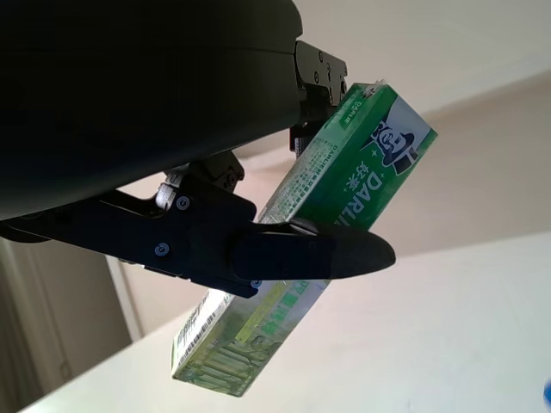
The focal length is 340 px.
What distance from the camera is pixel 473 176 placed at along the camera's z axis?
18.51 inches

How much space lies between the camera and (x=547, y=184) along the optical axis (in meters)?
0.43

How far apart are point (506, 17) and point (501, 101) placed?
11.1 cm

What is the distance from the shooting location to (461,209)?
1.577 ft

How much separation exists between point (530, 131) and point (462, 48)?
148 millimetres

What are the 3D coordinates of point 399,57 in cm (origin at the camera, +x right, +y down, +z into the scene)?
(19.6, -22.9, 52.6)

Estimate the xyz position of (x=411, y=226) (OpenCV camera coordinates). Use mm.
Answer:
(210, 36, 517)

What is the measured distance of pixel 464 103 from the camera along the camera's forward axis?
469 millimetres

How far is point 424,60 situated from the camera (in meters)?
0.51

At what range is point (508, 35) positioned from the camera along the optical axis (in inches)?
17.58

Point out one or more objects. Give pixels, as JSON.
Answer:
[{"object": "green box", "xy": [355, 176]}]

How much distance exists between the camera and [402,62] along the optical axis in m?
0.52

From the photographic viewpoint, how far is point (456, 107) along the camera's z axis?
47.4 cm

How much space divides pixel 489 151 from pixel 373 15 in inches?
11.10
